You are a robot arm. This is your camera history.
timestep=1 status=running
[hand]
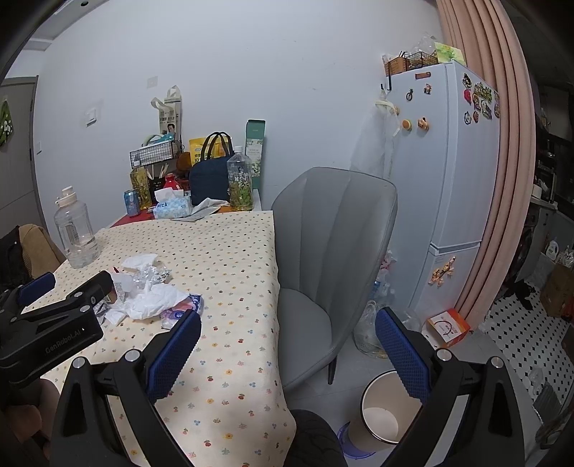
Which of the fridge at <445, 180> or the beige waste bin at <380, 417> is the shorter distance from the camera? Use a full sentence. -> In the depth comparison of the fridge at <445, 180> and the beige waste bin at <380, 417>, the closer one is the beige waste bin.
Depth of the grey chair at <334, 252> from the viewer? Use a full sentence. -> From where the picture was taken, the grey chair at <334, 252> is about 0.686m away.
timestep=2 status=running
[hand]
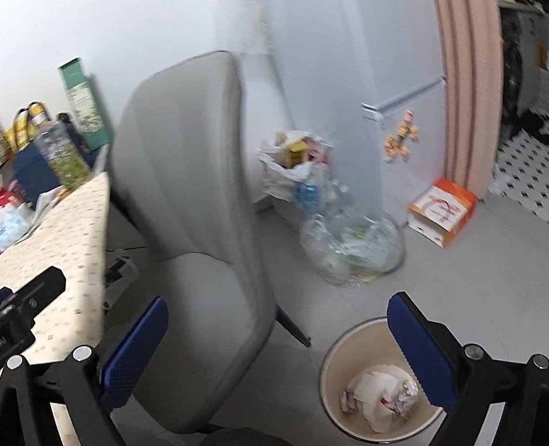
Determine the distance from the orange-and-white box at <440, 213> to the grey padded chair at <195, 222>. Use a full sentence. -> The direct distance between the orange-and-white box at <440, 213> and the grey padded chair at <195, 222> works out to 0.913m.
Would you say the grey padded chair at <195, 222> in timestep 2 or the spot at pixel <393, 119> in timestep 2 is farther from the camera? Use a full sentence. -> Between the grey padded chair at <195, 222> in timestep 2 and the spot at pixel <393, 119> in timestep 2, the object deeper in the scene is the spot at pixel <393, 119> in timestep 2.
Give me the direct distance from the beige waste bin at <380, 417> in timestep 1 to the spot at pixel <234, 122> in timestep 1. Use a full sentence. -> distance from the beige waste bin at <380, 417> in timestep 1 to the spot at pixel <234, 122> in timestep 1 is roughly 1.446m
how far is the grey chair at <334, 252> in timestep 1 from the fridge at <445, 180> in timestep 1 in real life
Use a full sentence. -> Between the fridge at <445, 180> in timestep 1 and the grey chair at <334, 252> in timestep 1, the distance is 0.593m.
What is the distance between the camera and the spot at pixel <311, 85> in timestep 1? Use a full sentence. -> Looking through the camera, the spot at pixel <311, 85> in timestep 1 is about 0.937m away.
